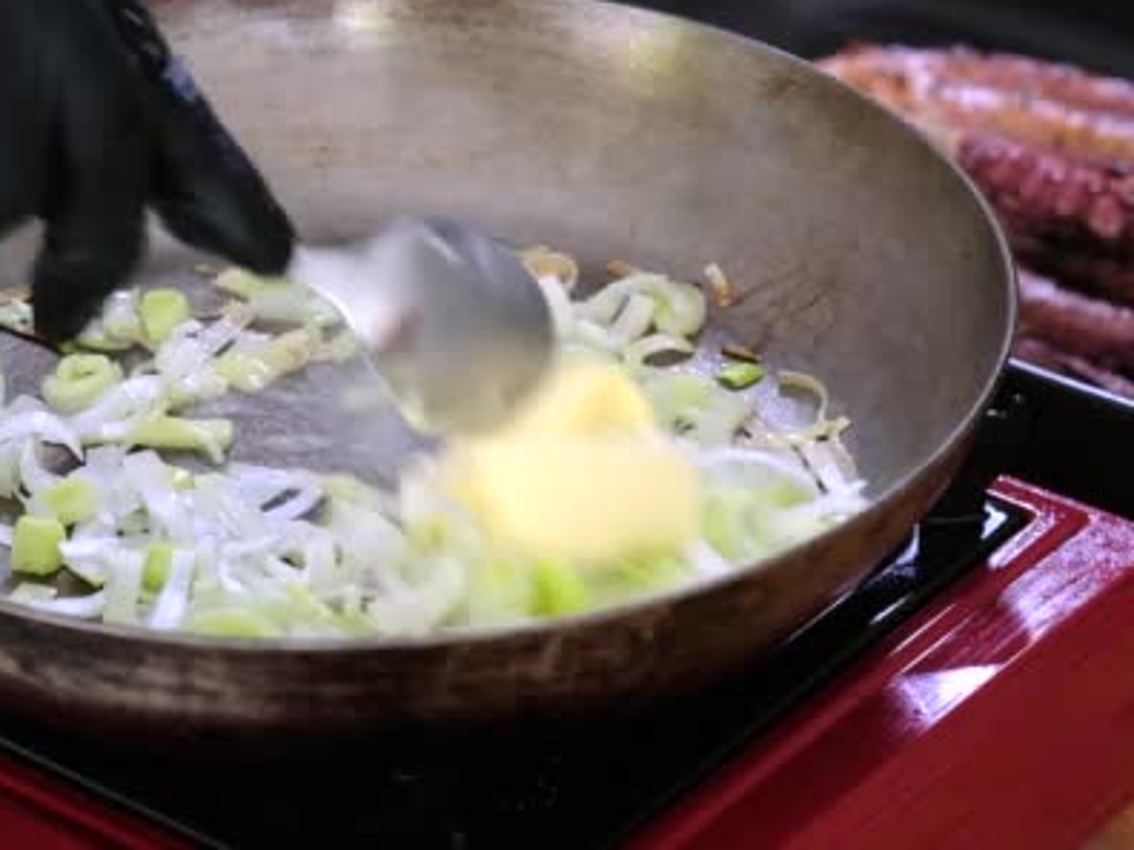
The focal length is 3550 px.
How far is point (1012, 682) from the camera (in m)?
0.817
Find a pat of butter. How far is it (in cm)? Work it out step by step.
Location: (579, 473)
Endpoints: (445, 462), (700, 482)
Apparent size = sqrt((700 - 445)^2 + (482 - 462)^2) = 256 px
True size: about 5.9 cm
Depth = focal length * true size / apparent size = 3550 * 5.9 / 256 = 81.8 cm
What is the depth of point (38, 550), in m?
0.826
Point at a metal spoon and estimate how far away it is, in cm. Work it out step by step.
Location: (439, 319)
Endpoints: (299, 247), (534, 384)
Apparent size = sqrt((534 - 299)^2 + (384 - 247)^2) = 272 px
True size: about 6.1 cm
Depth = focal length * true size / apparent size = 3550 * 6.1 / 272 = 79.6 cm
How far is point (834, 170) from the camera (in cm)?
91.0
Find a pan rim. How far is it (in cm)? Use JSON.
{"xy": [491, 631], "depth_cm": 69.4}
